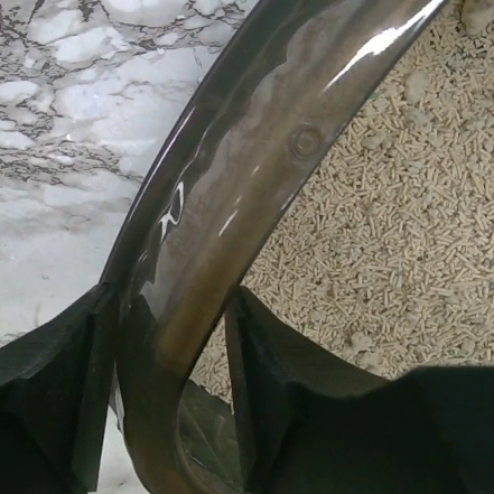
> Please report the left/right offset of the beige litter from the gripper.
109 mm to the right
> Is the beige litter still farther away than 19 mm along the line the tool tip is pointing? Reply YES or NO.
YES
